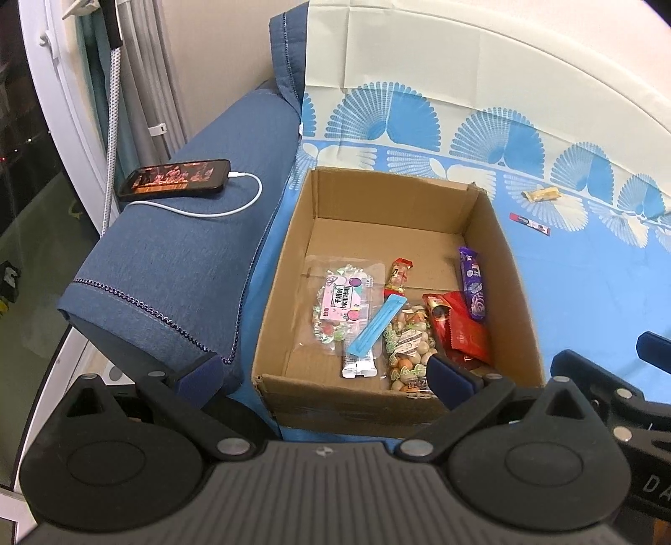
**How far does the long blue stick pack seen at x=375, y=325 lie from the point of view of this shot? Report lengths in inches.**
The long blue stick pack seen at x=375, y=325 sits about 14.4 inches away.

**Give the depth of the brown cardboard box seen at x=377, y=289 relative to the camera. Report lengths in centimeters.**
Somewhere near 41.0 centimeters.

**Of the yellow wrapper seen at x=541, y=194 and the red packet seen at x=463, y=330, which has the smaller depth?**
The red packet, it seems.

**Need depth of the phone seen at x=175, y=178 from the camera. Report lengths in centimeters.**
The depth is 37.4 centimeters.

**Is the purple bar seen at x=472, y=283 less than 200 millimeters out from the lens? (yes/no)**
no

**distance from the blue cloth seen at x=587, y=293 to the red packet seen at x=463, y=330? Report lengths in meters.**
It comes to 0.359 meters.

